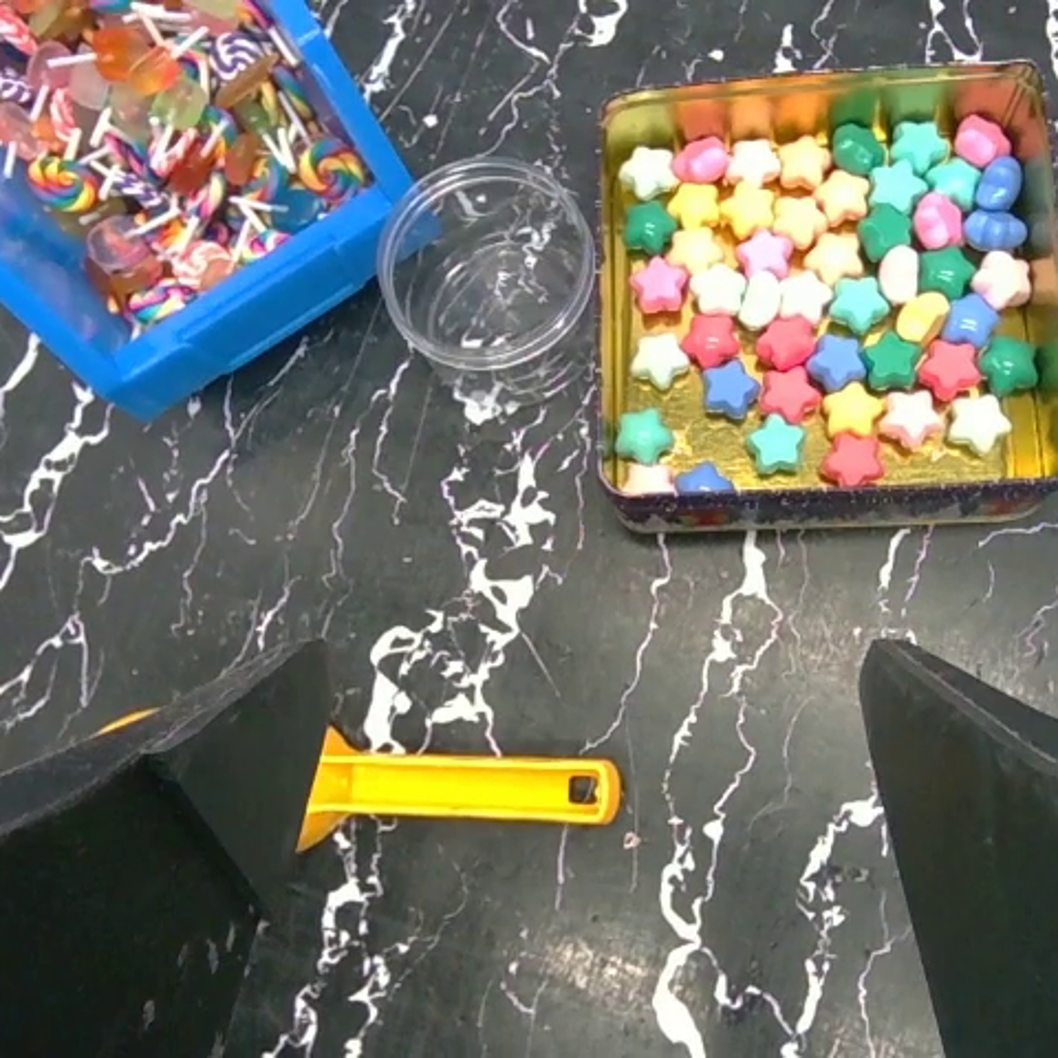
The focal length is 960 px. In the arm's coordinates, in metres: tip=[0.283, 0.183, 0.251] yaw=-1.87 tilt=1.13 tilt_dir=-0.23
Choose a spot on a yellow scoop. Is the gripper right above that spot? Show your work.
Yellow scoop: pixel (430, 787)
Going straight down, the gripper lands at: (687, 733)
Error right in the picture ≈ -0.098 m
Error up in the picture ≈ -0.020 m
Picture right, in the arm's axes = (cos(yaw), sin(yaw)) = (cos(-1.87), sin(-1.87)) = (-0.295, -0.956)
Picture up, in the arm's axes = (-sin(yaw), cos(yaw)) = (0.956, -0.295)
Move = error right × picture right + error up × picture up = -0.098 × (-0.295, -0.956) + (-0.020) × (0.956, -0.295) = (0.010, 0.100) m
Target = tip + move = (0.283, 0.183) + (0.010, 0.100) = (0.293, 0.283) m
Distance to move = √(0.010² + 0.100²) = 0.100 m
Lined up (within 0.02 m)? 0.100 ≥ 0.02, so no
